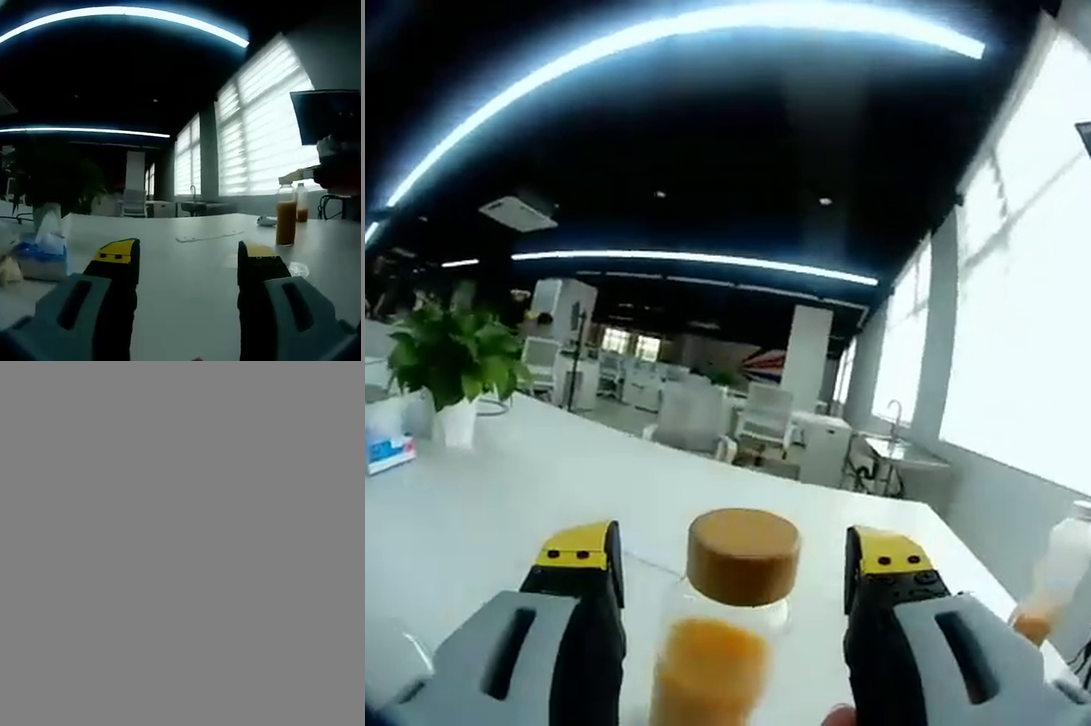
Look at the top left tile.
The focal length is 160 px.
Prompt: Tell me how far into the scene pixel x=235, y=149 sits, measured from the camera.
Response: About 216.0 centimetres

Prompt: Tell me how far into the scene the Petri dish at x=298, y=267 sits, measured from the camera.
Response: About 23.7 centimetres

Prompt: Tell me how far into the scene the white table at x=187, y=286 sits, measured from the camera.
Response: About 26.9 centimetres

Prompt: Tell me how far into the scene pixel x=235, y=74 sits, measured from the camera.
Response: About 208.6 centimetres

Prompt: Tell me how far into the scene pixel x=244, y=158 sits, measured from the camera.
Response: About 198.4 centimetres

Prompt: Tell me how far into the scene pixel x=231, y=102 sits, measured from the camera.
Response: About 223.5 centimetres

